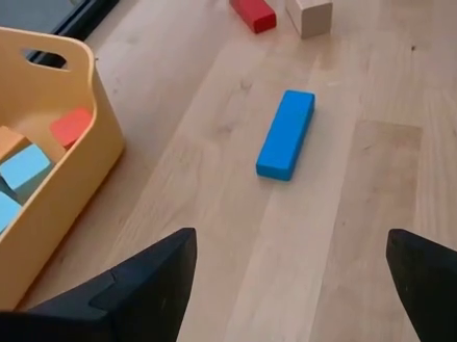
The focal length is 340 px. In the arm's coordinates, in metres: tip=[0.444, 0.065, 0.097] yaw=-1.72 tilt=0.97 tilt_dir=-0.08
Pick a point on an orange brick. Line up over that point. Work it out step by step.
Orange brick: pixel (4, 143)
Spot straight below the gripper: (295, 326)
Gap right in the picture ≈ -0.207 m
Gap up in the picture ≈ 0.123 m
Picture right, in the arm's axes = (cos(yaw), sin(yaw)) = (cos(-1.72), sin(-1.72)) = (-0.149, -0.989)
Picture up, in the arm's axes = (-sin(yaw), cos(yaw)) = (0.989, -0.149)
Move = gap right × picture right + gap up × picture up = -0.207 × (-0.149, -0.989) + 0.123 × (0.989, -0.149) = (0.152, 0.186) m
Goal = tip + move = (0.444, 0.065) + (0.152, 0.186) = (0.596, 0.251) m
Length of the move = √(0.152² + 0.186²) = 0.240 m
Lined up to begin with (within 0.02 m)? 0.240 ≥ 0.02, so no
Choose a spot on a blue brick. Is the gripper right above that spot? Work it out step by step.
Blue brick: pixel (280, 152)
Spot straight below the gripper: (295, 326)
Gap right in the picture ≈ -0.004 m
Gap up in the picture ≈ 0.112 m
Picture right, in the arm's axes = (cos(yaw), sin(yaw)) = (cos(-1.72), sin(-1.72)) = (-0.149, -0.989)
Picture up, in the arm's axes = (-sin(yaw), cos(yaw)) = (0.989, -0.149)
Move = gap right × picture right + gap up × picture up = -0.004 × (-0.149, -0.989) + 0.112 × (0.989, -0.149) = (0.111, -0.013) m
Goal = tip + move = (0.444, 0.065) + (0.111, -0.013) = (0.555, 0.052) m
Length of the move = √(0.111² + (-0.013)²) = 0.112 m
Lined up (within 0.02 m)? 0.112 ≥ 0.02, so no
